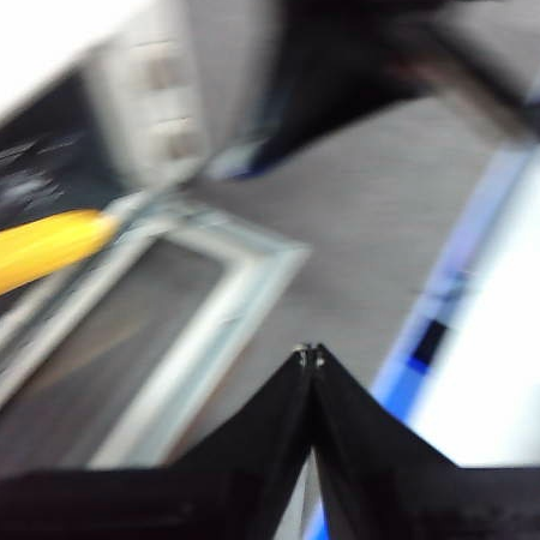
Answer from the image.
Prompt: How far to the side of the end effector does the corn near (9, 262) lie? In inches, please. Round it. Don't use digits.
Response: eight inches to the left

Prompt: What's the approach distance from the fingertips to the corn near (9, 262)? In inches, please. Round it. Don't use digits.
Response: ten inches

